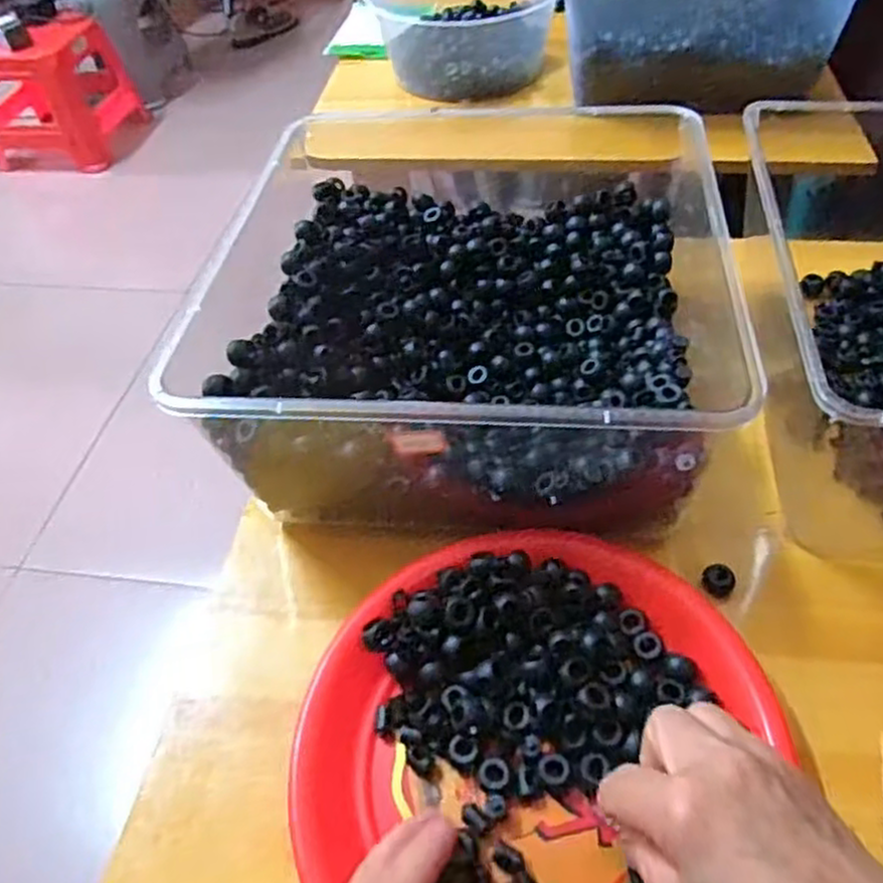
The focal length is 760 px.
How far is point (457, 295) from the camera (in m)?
0.42
